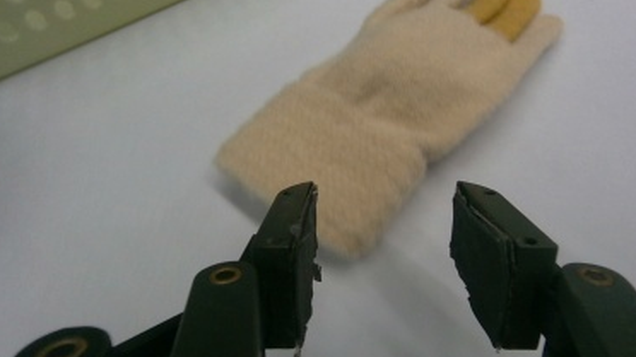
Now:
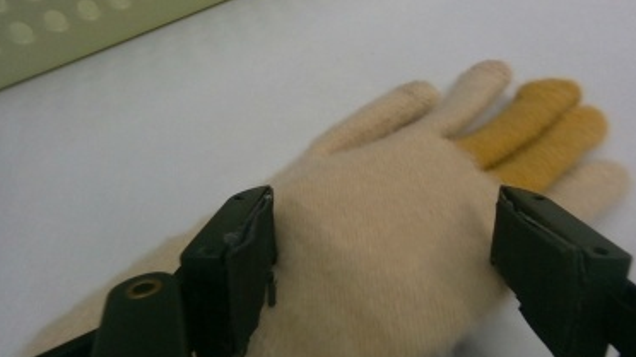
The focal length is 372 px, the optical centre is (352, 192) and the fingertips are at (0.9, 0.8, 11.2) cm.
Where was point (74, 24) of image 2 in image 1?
[79, 12]
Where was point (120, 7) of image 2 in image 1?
out of view
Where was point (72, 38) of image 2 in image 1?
[77, 24]
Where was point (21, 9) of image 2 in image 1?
out of view
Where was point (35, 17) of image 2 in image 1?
[47, 6]
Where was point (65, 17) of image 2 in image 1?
[72, 6]
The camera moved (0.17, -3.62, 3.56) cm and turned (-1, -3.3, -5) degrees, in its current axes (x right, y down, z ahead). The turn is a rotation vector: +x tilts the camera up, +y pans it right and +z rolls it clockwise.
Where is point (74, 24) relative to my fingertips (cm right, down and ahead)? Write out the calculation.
Match in image 1: (79, 12)
Lens distortion: small
With the camera's turn undone = (79, 12) rotated by (1, 3.3, 5) degrees = (125, -11)
Shift in x = 125 - 74 = 51 px
Pixels from centre = 125 - 352 = -227 px
Depth = (focal length * move right - pixels from centre * move ahead) / shift = (372 * 0.17 - (-227) * 3.56) / 51 = (63.24 - (-808.12)) / 51 = 871.36 / 51 = 17.1 cm
Right of the camera = (x - centre x) * depth / focal length = (74 - 352) * 17.1 / 372 = -12.8 cm
Down from the camera = (y - centre y) * depth / focal length = (24 - 192) * 17.1 / 372 = -7.7 cm
Offset = (right, down, depth) - fingertips = (-12.8, -7.7, 17.1) - (0.9, 0.8, 11.2) = (-13.7, -8.5, 5.9) cm
Between the fingers? no
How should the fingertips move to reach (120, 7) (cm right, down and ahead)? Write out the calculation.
Match in image 1: out of view, so can't triangulate
Estimated depth ~ 17.8 cm
Right of the camera = (x - centre x) * depth / focal length = (120 - 352) * 17.8 / 372 = -11.1 cm
Down from the camera = (y - centre y) * depth / focal length = (7 - 192) * 17.8 / 372 = -8.9 cm
Offset = (right, down, depth) - fingertips = (-11.1, -8.9, 17.8) - (0.9, 0.8, 11.2) = (-12.0, -9.7, 6.6) cm
Between the fingers? no
